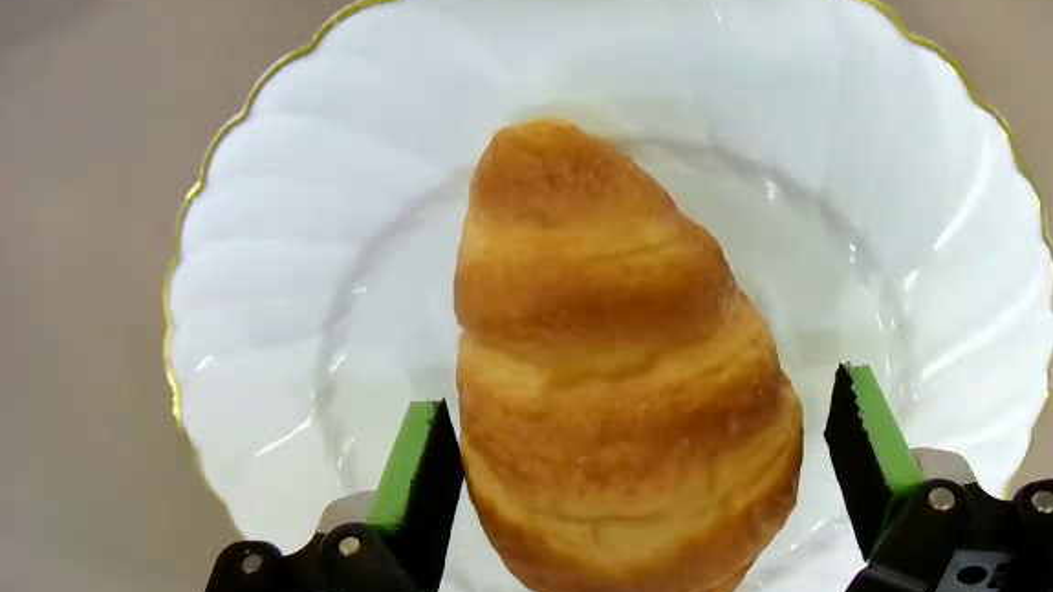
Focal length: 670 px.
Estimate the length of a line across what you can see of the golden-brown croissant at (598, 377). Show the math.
Actual span ≈ 6.0 cm
Endpoints: (456, 386), (780, 366)
Apparent span = √((780 − 456)² + (386 − 366)²) = 325 px
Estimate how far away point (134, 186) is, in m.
0.139
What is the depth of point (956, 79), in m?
0.113
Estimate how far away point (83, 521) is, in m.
0.188
